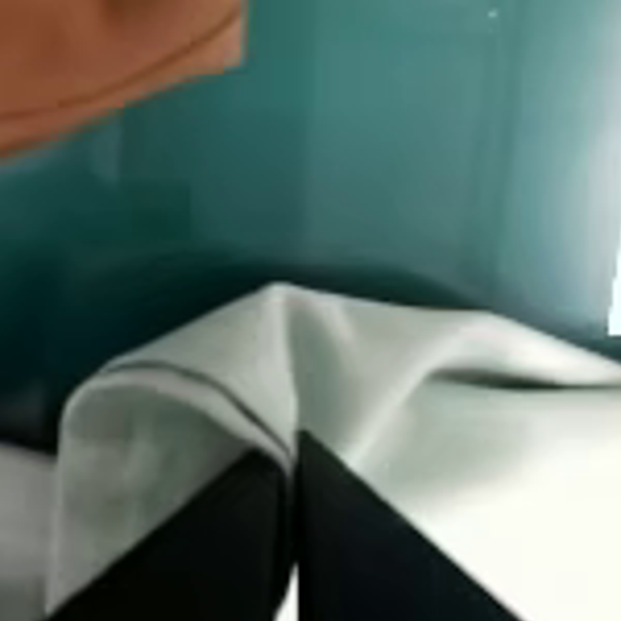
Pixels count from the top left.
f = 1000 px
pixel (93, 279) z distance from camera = 6.8 inches.
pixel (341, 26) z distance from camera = 7.0 inches.
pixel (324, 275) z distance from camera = 7.4 inches.
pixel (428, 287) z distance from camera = 7.7 inches.
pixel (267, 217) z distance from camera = 7.1 inches.
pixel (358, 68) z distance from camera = 7.1 inches.
